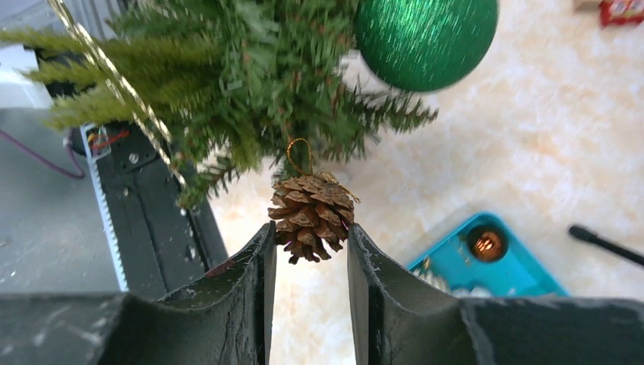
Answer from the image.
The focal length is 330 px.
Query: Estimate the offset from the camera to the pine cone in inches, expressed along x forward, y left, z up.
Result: (5.2, 0.1, -0.4)
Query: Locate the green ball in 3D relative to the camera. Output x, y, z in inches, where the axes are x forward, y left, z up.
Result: (6.4, -2.0, 2.9)
